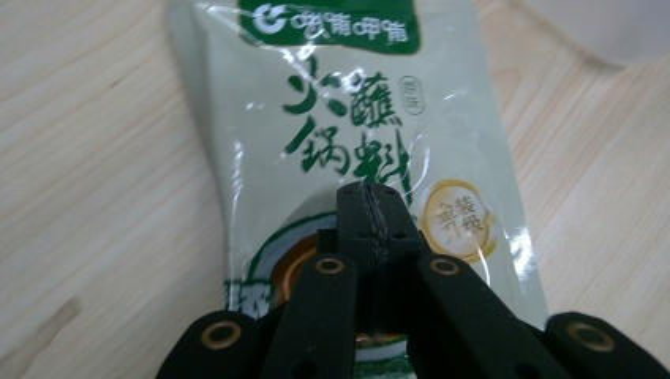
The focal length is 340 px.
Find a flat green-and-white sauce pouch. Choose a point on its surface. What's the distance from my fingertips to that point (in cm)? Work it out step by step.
Where the fingertips would meet: at (364, 212), depth ≈ 11.4 cm
Flat green-and-white sauce pouch: at (340, 119), depth ≈ 12.6 cm
Forward = object depth − fingertip depth = 12.6 − 11.4 = 1.2 cm
Right of the fingertips ≈ -0.8 cm
Down from the fingertips ≈ -3.3 cm
Total distance = √(forward² + right² + down²) = √(1.2² + (-0.8)² + (-3.3)²) = 3.6 cm
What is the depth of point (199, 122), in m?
0.128
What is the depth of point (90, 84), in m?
0.130
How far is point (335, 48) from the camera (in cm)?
13.5
